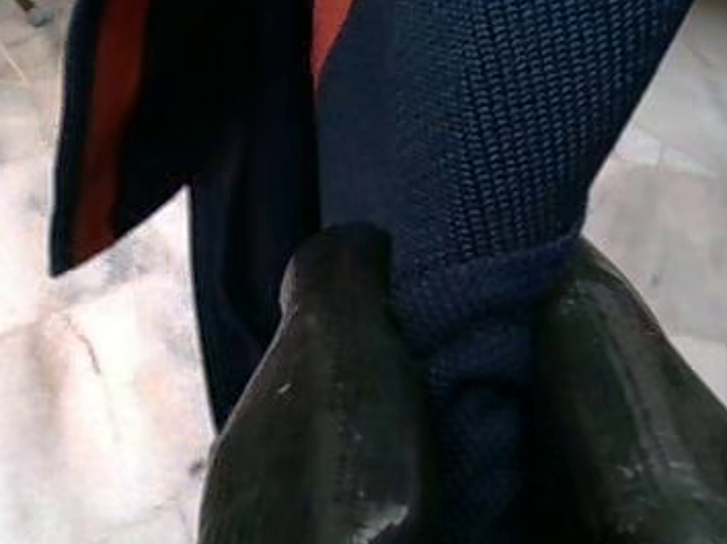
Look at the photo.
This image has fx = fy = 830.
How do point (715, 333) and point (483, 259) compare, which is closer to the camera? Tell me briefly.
It looks like point (483, 259) is nearer.

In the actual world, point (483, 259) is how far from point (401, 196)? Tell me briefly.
Straight line: 1.0 centimeters.

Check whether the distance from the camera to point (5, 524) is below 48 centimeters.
no

